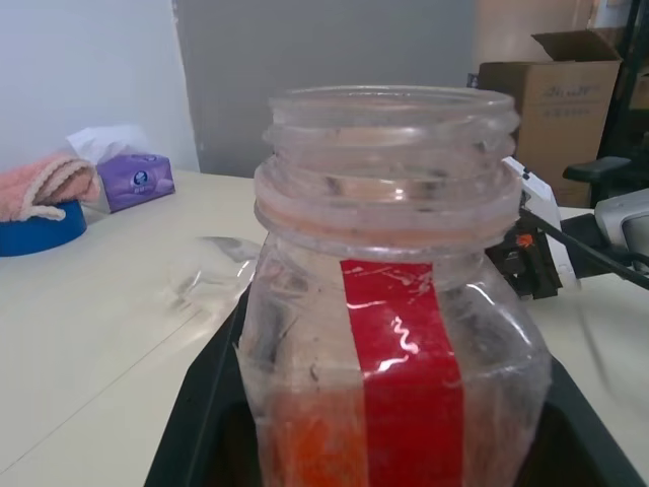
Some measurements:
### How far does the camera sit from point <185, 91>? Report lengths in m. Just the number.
0.840

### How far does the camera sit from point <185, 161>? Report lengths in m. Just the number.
0.875

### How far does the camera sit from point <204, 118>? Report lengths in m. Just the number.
0.860

